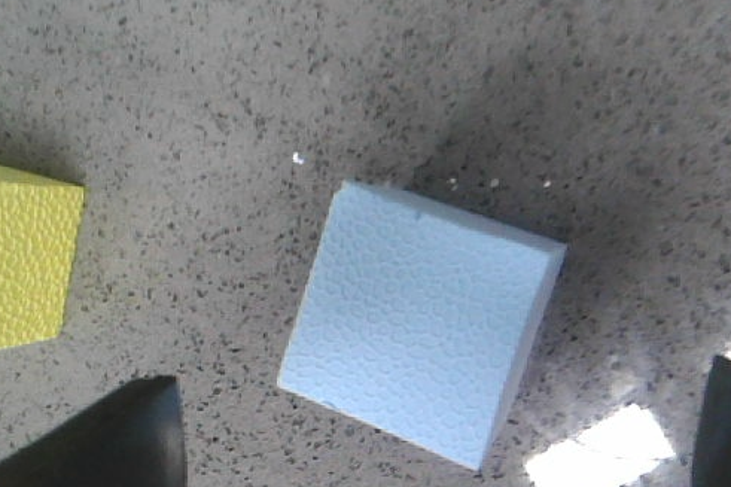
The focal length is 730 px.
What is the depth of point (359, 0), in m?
0.251
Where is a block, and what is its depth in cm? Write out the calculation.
Location: (20, 218)
Edge pixels: (20, 172), (20, 343)
Apparent size = 343 - 172 = 171 px
True size ≈ 6.1 cm
Depth = focal length * true size / apparent size = 730 * 6.1 / 171 = 26.0 cm
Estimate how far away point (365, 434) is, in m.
0.257
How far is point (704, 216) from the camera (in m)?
0.228
